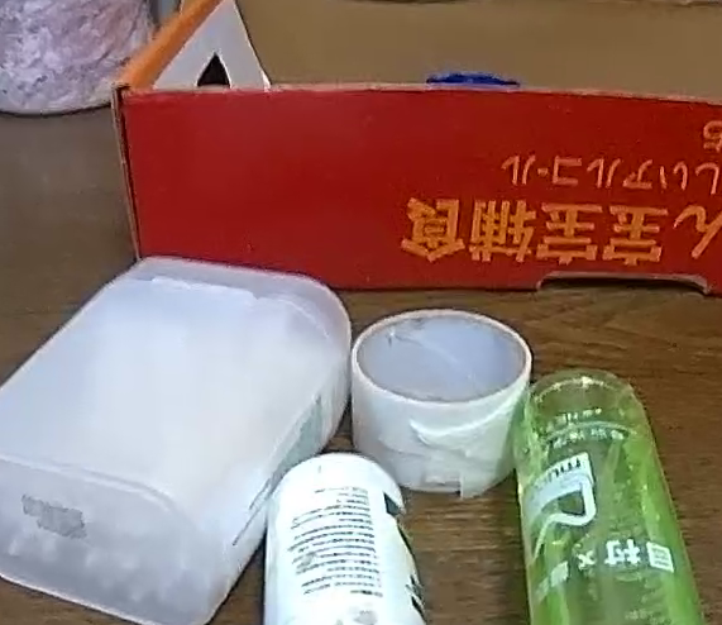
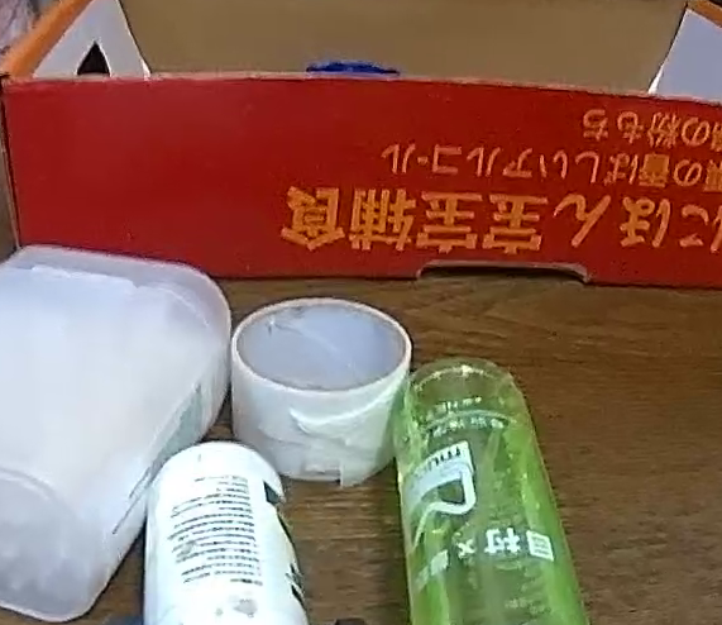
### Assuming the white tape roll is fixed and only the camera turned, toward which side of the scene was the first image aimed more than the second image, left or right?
left

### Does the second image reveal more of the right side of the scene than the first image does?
yes

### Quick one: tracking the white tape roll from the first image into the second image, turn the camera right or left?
left

